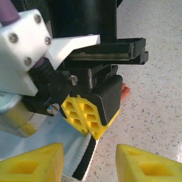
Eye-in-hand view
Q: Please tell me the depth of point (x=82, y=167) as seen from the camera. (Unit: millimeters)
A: I'd say 154 millimeters.
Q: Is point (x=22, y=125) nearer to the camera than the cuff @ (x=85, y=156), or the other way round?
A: Point (x=22, y=125).
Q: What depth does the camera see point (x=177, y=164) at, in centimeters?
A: That's 6.7 centimeters.
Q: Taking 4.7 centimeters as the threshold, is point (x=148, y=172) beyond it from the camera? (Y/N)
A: Y
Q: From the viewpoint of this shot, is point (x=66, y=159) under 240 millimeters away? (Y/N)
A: Y
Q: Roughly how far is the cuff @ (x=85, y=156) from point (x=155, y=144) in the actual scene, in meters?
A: My estimate is 0.109 meters.
